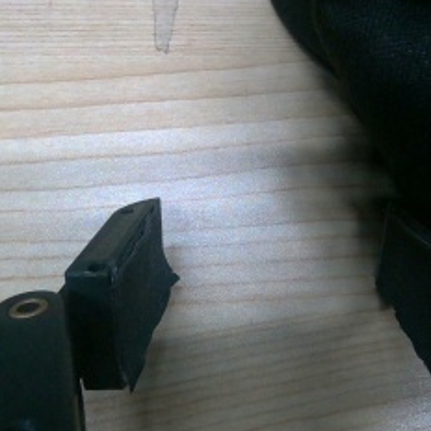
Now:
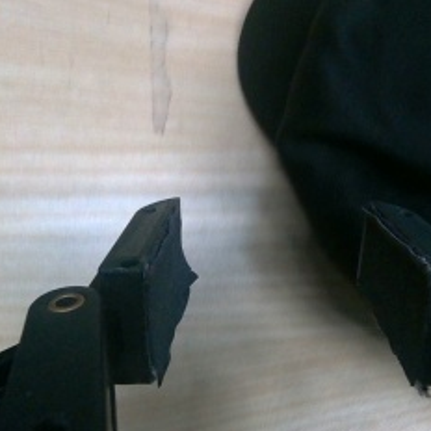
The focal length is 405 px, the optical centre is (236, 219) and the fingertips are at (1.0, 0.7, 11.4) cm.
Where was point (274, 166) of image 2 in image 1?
[316, 83]
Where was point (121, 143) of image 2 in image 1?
[114, 69]
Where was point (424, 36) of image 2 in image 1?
out of view
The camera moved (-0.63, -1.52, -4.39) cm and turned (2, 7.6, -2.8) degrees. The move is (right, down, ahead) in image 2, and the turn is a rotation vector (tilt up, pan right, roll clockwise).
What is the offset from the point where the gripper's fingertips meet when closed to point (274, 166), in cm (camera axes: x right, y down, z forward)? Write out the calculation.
In image 1: (316, 83)
Lens distortion: small
Without the rotation = (316, 83) rotated by (-2, -7.6, 2.8) degrees = (267, 103)
Disparity in y = 103 - 166 = -63 px
Pixels from centre = 103 - 219 = -116 px
Depth = (focal length × move down - pixels from centre × move ahead) / disparity = (405 × (-1.52) - (-116) × (-4.39)) / (-63) = (-615.6 - 509.24) / (-63) = -1124.84 / (-63) = 17.9 cm
Right of the camera = (x - centre x) × depth / focal length = (274 - 236) × 17.9 / 405 = 1.7 cm
Down from the camera = (y - centre y) × depth / focal length = (166 - 219) × 17.9 / 405 = -2.3 cm
Offset = (right, down, depth) - fingertips = (1.7, -2.3, 17.9) - (1.0, 0.7, 11.4) = (0.7, -3.0, 6.5) cm
Is that point where the fingertips would close? no
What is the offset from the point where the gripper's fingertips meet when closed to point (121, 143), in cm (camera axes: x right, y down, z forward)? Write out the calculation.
In image 1: (114, 69)
Lens distortion: small
Without the rotation = (114, 69) rotated by (-2, -7.6, 2.8) degrees = (62, 71)
Disparity in y = 71 - 143 = -72 px
Pixels from centre = 71 - 219 = -148 px
Depth = (focal length × move down - pixels from centre × move ahead) / disparity = (405 × (-1.52) - (-148) × (-4.39)) / (-72) = (-615.6 - 649.72) / (-72) = -1265.32 / (-72) = 17.6 cm
Right of the camera = (x - centre x) × depth / focal length = (121 - 236) × 17.6 / 405 = -5.0 cm
Down from the camera = (y - centre y) × depth / focal length = (143 - 219) × 17.6 / 405 = -3.3 cm
Offset = (right, down, depth) - fingertips = (-5.0, -3.3, 17.6) - (1.0, 0.7, 11.4) = (-6.0, -4.0, 6.2) cm
Is that point where the fingertips would close? no
